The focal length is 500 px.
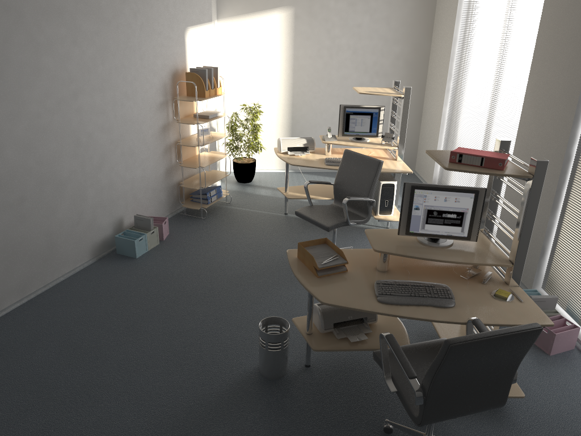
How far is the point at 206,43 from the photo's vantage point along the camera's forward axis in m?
6.04

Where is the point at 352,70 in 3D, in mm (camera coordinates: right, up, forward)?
(887, 2110, 7183)

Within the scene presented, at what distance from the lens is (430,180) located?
7.15m

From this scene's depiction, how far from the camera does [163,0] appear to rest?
5197mm

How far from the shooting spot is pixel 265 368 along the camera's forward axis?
11.2ft

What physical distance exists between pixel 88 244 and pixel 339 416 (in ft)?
9.74

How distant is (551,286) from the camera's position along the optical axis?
4.34 meters

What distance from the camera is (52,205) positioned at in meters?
4.34

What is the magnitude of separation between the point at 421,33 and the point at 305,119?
200 cm

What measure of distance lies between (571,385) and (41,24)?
4.72 m

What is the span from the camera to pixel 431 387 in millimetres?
2317

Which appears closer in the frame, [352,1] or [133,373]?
[133,373]

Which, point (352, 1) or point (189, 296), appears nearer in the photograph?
point (189, 296)

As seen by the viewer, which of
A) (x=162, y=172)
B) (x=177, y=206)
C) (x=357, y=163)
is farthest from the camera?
(x=177, y=206)

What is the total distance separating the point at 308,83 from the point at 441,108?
1.88 metres

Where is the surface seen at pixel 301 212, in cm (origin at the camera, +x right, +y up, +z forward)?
(11, 6, 480)

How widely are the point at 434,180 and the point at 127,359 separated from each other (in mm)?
4965

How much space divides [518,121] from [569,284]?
1673mm

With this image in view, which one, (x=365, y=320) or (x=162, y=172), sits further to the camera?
(x=162, y=172)

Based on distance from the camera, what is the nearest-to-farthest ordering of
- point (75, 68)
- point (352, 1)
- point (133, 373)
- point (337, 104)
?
point (133, 373)
point (75, 68)
point (352, 1)
point (337, 104)

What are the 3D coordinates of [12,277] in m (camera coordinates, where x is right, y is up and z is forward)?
(-2.26, -0.49, 4.09)

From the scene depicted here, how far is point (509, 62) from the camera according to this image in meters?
5.28

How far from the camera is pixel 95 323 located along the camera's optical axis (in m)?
3.96
